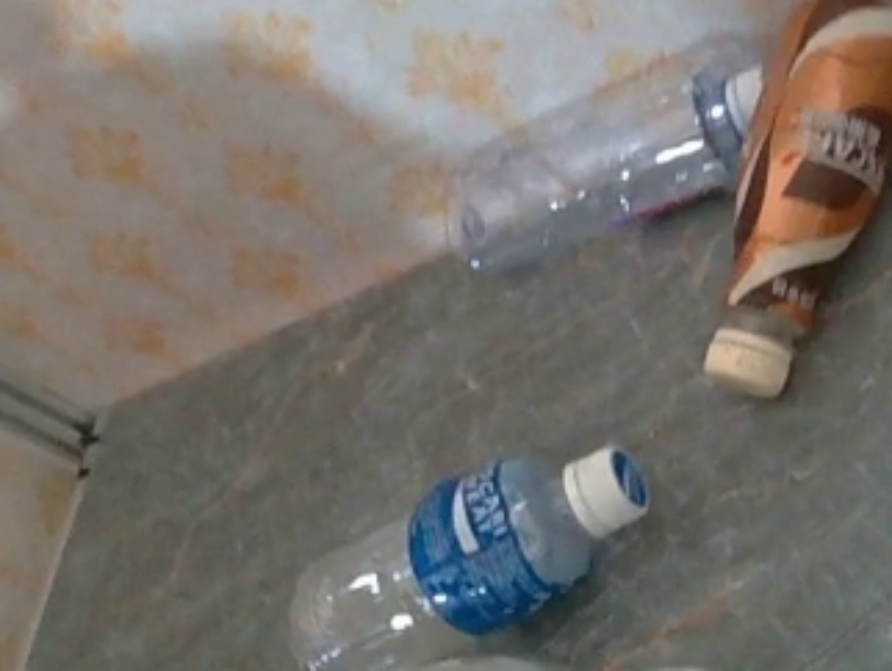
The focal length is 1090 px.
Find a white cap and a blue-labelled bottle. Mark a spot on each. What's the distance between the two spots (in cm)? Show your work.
White cap: pixel (608, 489), depth ≈ 41.4 cm
Blue-labelled bottle: pixel (497, 539), depth ≈ 42.1 cm
Difference across the image ≈ 4.7 cm
Depth difference = 42.1 - 41.4 = 0.7 cm
Straight-line distance = √(difference across the image² + depth difference²) = √(4.7² + 0.7²) = 4.8 cm
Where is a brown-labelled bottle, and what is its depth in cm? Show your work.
Location: (835, 103)
Opposite edges: (741, 178), (870, 213)
Apparent span = √((870 - 741)² + (213 - 178)²) = 134 px
Real span ≈ 5.2 cm
Distance = focal length × real span / apparent span = 1090 × 5.2 / 134 = 42.3 cm
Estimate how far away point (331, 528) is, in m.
0.579
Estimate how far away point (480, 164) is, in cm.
57.9
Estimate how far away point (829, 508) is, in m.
0.399
